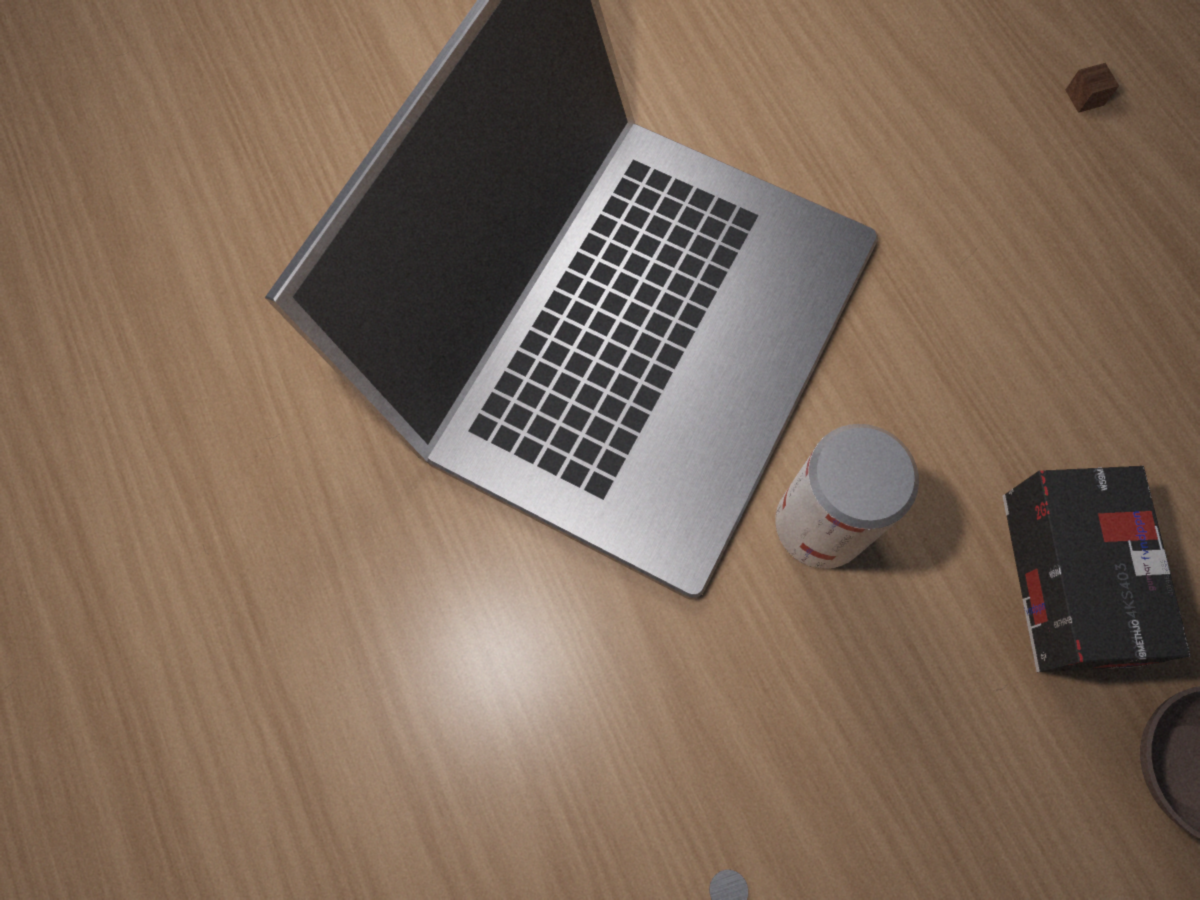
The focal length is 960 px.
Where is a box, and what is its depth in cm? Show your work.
Pixel: (1093, 570)
Edge pixels: (1075, 469), (1114, 667)
Apparent size = √((1114 - 1075)² + (667 - 469)²) = 202 px
Real size ≈ 12.8 cm
Distance from the camera = focal length × real size / apparent size = 960 × 12.8 / 202 = 60.8 cm
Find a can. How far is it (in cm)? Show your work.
Pixel: (846, 495)
Edge pixels: (807, 459), (881, 533)
Apparent size = √((881 - 807)² + (533 - 459)²) = 105 px
Real size ≈ 6.1 cm
Distance from the camera = focal length × real size / apparent size = 960 × 6.1 / 105 = 55.8 cm
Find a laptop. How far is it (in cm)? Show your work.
Pixel: (572, 295)
Edge pixels: (380, 137), (784, 426)
Apparent size = √((784 - 380)² + (426 - 137)²) = 497 px
Real size ≈ 34.2 cm
Distance from the camera = focal length × real size / apparent size = 960 × 34.2 / 497 = 66.1 cm
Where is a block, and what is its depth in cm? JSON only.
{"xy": [1092, 87], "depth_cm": 78.3}
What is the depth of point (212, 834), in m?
0.620
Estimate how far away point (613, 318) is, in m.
0.726
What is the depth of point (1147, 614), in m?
0.607
